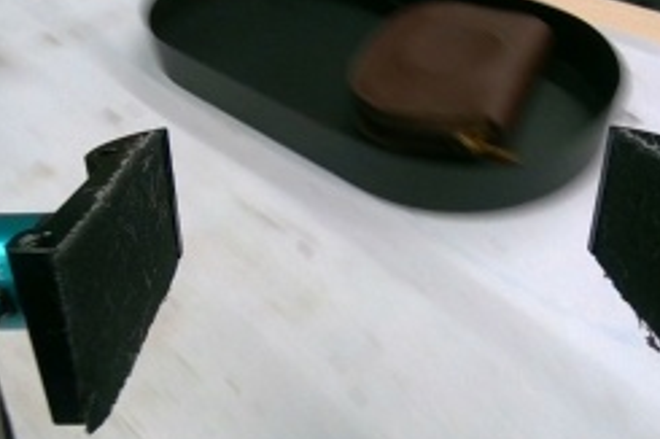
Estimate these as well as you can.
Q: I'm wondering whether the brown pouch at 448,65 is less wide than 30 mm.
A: no
